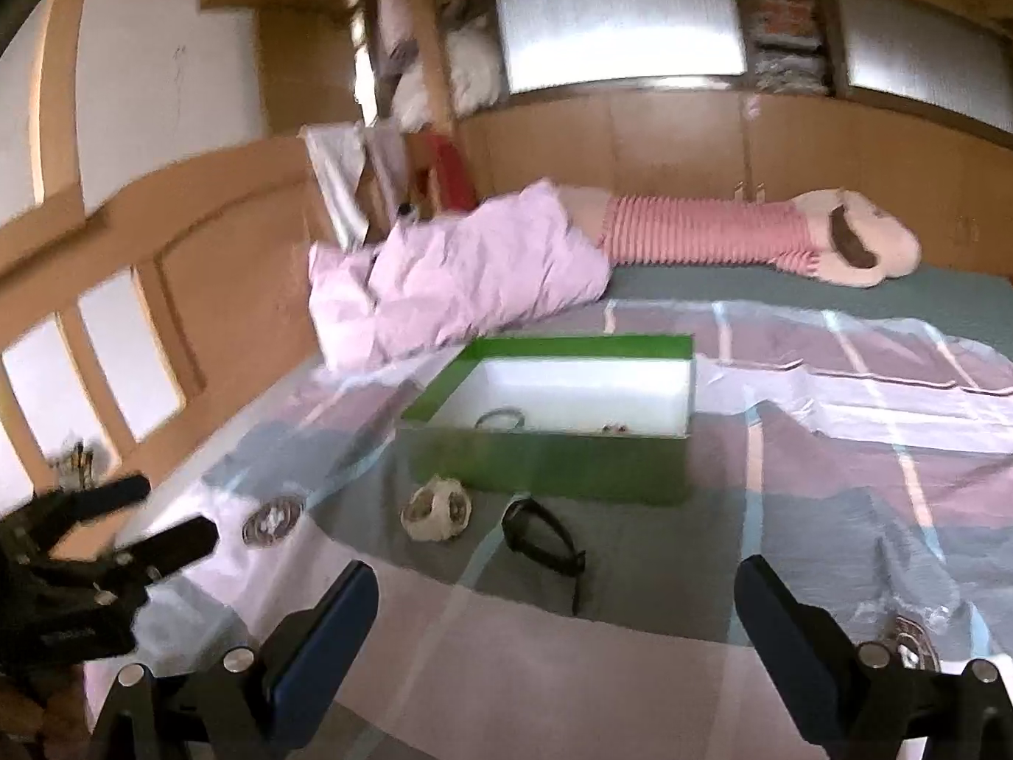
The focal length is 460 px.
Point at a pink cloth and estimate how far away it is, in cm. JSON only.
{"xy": [445, 281], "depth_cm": 71.2}
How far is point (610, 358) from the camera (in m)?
0.530
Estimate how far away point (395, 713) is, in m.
0.245
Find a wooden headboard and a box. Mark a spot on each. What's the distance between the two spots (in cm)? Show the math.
Wooden headboard: at (211, 234), depth: about 50.0 cm
Box: at (567, 387), depth: about 55.9 cm
Difference across the image: about 60.9 cm
Depth difference = 55.9 - 50.0 = 5.9 cm
Distance = sqrt(difference across the image^2 + depth difference^2) = sqrt(60.9^2 + 5.9^2) = 61.2 cm
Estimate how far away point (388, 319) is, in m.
0.676
